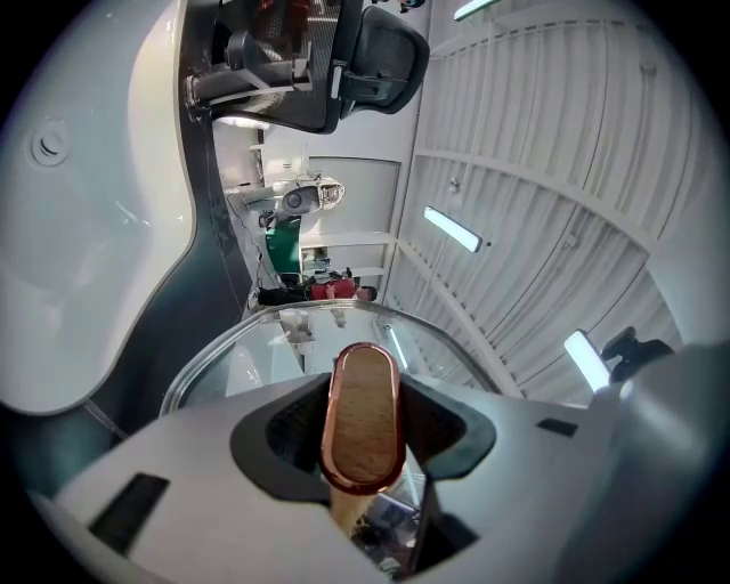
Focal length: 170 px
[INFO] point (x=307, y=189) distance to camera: 178.9 cm
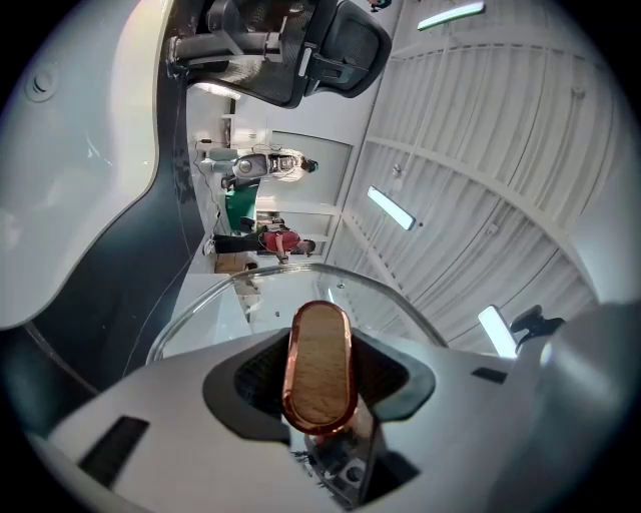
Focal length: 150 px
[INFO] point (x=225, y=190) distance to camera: 241.9 cm
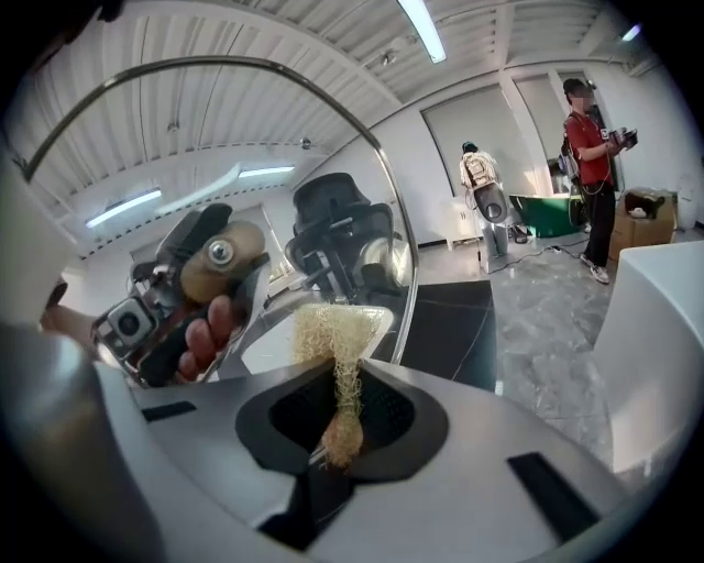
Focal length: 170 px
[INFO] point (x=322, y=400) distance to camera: 8.2 cm
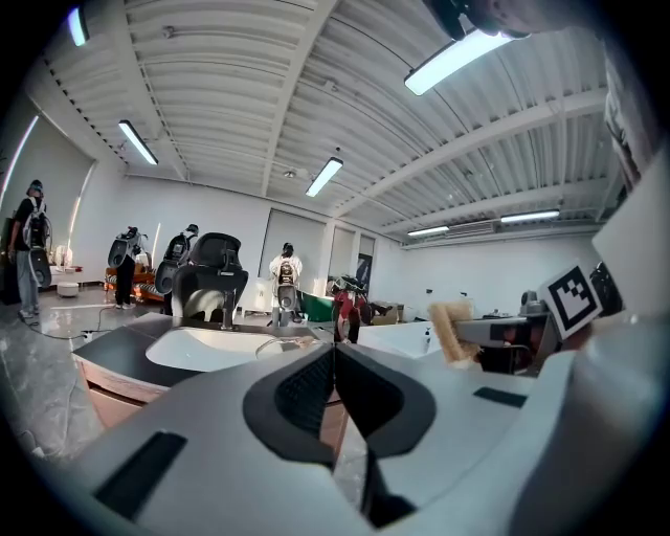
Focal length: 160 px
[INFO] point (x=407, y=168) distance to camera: 207.7 cm
